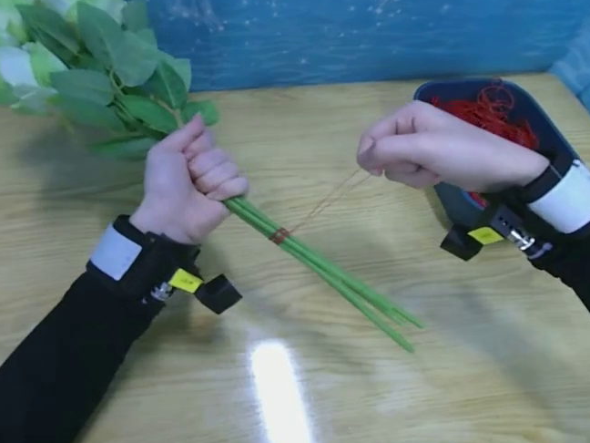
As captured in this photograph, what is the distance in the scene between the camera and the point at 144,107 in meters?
0.346

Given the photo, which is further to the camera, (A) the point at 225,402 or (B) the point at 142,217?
(A) the point at 225,402

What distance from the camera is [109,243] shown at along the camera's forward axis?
0.309 metres

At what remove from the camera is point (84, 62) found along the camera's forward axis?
13.98 inches

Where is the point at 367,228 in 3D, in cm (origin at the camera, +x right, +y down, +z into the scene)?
(8.4, 0.9, 51.9)

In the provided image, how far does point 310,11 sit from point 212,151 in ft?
0.934

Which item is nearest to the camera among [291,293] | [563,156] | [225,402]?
[563,156]

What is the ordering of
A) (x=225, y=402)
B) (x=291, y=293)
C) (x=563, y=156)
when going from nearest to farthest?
(x=563, y=156)
(x=225, y=402)
(x=291, y=293)

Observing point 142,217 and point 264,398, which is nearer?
point 142,217

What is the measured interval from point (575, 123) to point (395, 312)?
21.42 inches

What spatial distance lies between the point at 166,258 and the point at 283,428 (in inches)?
8.04

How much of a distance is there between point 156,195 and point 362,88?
17.99 inches

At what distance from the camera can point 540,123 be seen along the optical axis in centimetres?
58.8

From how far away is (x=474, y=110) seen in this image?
1.960 feet

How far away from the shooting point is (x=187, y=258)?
33.8cm

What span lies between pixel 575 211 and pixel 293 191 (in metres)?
0.313

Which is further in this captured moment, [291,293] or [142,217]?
[291,293]

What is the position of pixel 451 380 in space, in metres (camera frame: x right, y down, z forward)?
(0.149, 0.169, 0.433)

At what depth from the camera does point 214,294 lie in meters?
0.325

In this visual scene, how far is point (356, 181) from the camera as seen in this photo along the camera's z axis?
57.1cm

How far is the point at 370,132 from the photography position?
33.7 centimetres

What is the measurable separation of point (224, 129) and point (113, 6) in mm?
255

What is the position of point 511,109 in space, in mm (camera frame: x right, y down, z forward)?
(294, -169, 613)
